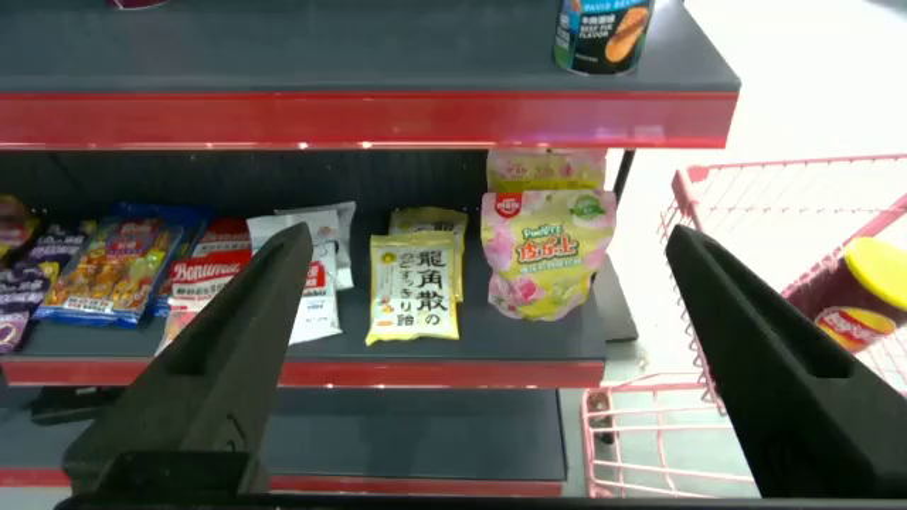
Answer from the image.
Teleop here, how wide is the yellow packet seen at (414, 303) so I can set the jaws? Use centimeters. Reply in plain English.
12.0 cm

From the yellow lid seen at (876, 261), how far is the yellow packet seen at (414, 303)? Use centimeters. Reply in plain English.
The distance is about 50.3 cm.

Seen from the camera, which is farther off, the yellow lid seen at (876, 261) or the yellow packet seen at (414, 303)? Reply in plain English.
The yellow packet is the more distant one.

